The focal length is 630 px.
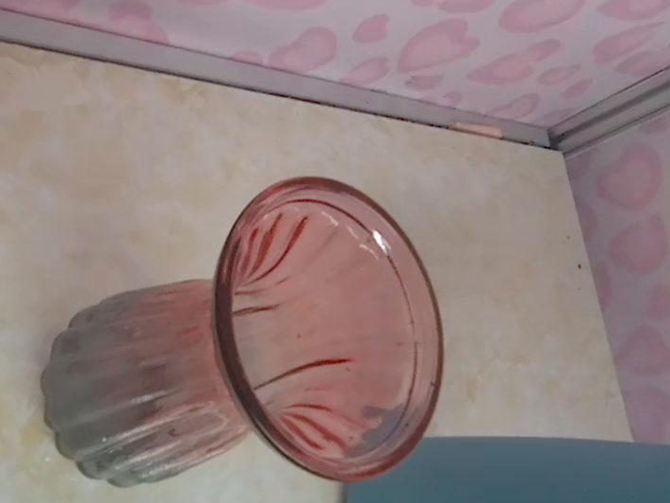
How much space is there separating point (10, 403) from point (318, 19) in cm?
35.9

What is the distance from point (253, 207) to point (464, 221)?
46.7cm

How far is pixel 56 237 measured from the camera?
37.7 cm

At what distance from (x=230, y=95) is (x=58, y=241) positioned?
18.9 cm

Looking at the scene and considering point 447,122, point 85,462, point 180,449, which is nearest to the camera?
point 180,449

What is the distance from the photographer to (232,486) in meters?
0.411

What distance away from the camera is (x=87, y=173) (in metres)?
0.405

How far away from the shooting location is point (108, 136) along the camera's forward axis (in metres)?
0.423

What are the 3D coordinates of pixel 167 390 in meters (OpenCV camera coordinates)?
(-0.073, 0.055, 0.259)

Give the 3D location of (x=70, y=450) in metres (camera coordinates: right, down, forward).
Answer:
(-0.146, 0.102, 0.323)

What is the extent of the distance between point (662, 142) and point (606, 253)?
127 millimetres

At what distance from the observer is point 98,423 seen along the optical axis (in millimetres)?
297

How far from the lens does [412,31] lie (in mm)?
571

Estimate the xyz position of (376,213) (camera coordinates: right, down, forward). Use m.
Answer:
(0.013, -0.013, 0.245)

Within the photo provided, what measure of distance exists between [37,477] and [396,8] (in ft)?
1.385

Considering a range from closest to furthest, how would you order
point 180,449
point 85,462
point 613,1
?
1. point 180,449
2. point 85,462
3. point 613,1

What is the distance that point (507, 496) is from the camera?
0.379 m

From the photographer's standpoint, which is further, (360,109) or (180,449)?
(360,109)

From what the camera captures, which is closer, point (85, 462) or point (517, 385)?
point (85, 462)

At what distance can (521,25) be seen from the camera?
0.605 metres

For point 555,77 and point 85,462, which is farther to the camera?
point 555,77

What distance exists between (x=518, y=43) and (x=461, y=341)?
261 millimetres

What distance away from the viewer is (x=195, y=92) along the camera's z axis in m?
0.482
